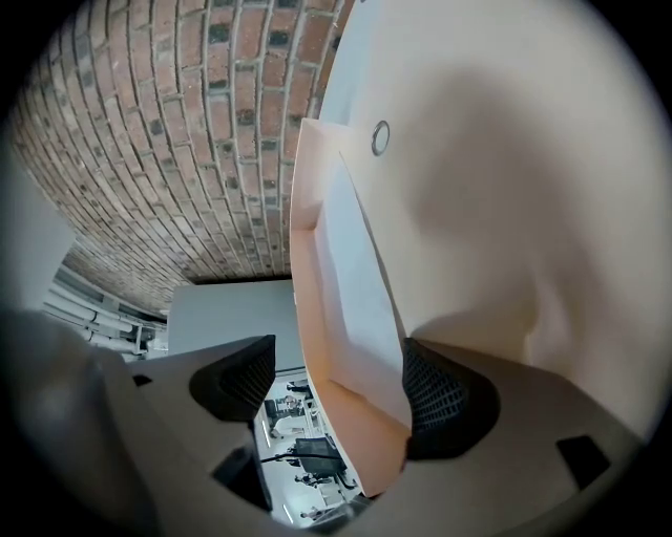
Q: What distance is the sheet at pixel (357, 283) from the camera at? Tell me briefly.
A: Looks like 0.16m.
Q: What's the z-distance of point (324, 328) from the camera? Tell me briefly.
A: Somewhere near 0.25m.
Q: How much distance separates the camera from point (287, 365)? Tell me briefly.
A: 0.67m.
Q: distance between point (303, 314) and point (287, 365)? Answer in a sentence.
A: It comes to 0.62m.
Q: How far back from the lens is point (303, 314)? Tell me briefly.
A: Roughly 0.24m from the viewpoint.
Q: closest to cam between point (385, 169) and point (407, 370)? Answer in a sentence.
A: Point (407, 370) is nearer.
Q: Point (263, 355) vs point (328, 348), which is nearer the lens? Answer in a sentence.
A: The closer one is point (263, 355).
